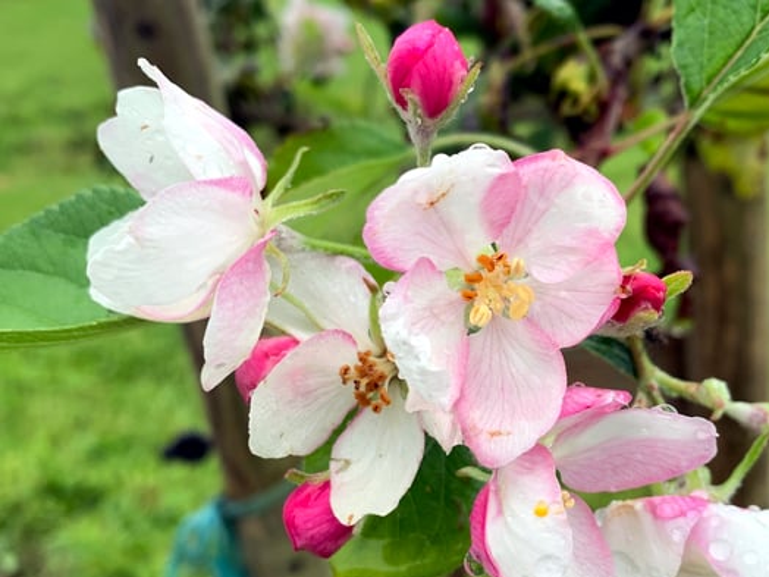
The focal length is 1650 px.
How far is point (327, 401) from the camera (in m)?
0.253
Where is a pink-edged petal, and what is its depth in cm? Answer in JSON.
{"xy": [173, 244], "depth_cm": 23.2}
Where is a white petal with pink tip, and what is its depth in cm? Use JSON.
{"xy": [303, 398], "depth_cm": 25.1}
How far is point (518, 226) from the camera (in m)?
0.242
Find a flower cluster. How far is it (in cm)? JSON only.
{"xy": [441, 357], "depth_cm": 23.4}
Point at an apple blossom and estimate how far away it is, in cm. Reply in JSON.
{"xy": [185, 220], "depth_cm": 23.3}
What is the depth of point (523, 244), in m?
0.243
